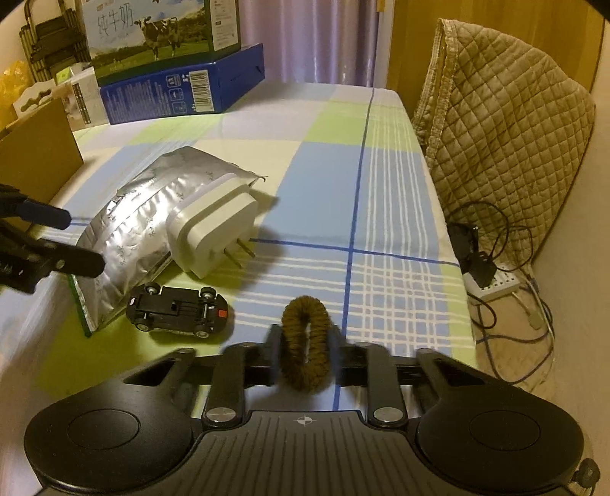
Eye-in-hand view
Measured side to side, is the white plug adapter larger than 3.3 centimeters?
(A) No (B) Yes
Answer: (B)
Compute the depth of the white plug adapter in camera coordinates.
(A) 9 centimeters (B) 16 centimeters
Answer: (B)
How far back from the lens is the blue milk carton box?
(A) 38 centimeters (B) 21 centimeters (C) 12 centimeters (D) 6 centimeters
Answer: (A)
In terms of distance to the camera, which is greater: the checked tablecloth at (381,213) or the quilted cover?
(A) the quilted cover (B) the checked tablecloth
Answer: (A)
